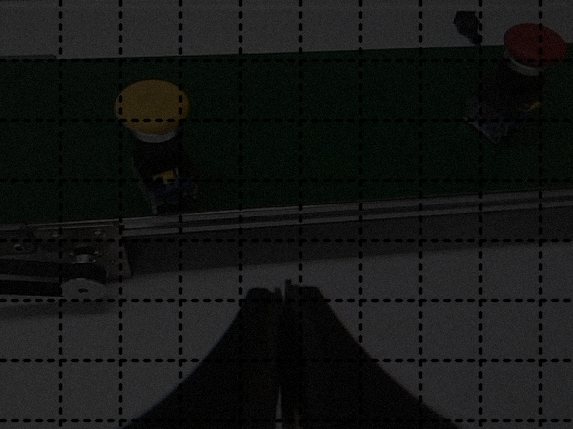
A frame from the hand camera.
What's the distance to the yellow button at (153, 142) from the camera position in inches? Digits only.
11.3
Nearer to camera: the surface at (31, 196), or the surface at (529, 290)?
surface at (31, 196)
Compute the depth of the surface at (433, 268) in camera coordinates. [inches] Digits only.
15.9
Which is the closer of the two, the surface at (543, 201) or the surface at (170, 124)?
surface at (170, 124)
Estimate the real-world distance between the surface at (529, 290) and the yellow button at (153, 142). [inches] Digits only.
11.3
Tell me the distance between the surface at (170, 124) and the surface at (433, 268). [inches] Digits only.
9.0
